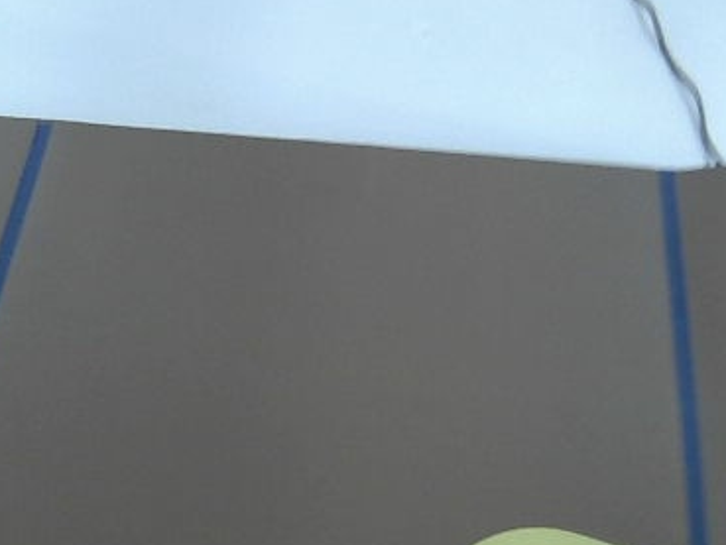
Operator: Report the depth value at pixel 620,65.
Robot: roughly 0.766 m
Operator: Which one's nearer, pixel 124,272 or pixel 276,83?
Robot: pixel 124,272
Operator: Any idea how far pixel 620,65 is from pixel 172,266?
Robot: roughly 0.433 m
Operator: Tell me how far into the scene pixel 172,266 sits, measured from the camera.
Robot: roughly 0.537 m
